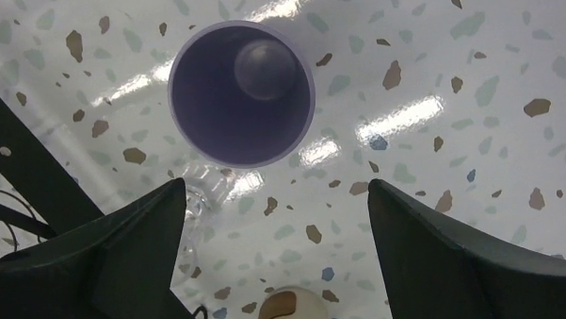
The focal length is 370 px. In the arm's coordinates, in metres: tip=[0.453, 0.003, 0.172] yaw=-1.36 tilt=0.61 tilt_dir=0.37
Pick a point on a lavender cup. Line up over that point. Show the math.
Lavender cup: at (241, 94)
Going straight down, the gripper lands at: (287, 150)
Offset right in the image ≈ -0.046 m
Offset up in the image ≈ 0.016 m
Image right, in the arm's axes = (cos(yaw), sin(yaw)) = (cos(-1.36), sin(-1.36)) = (0.209, -0.978)
Image up, in the arm's axes = (-sin(yaw), cos(yaw)) = (0.978, 0.209)
Move = offset right * image right + offset up * image up = -0.046 * (0.209, -0.978) + 0.016 * (0.978, 0.209) = (0.006, 0.048) m
Goal = tip + move = (0.453, 0.003) + (0.006, 0.048) = (0.459, 0.051) m
Distance to move = sqrt(0.006^2 + 0.048^2) = 0.048 m
Lined up before moving (within 0.02 m)? 0.048 >= 0.02, so no
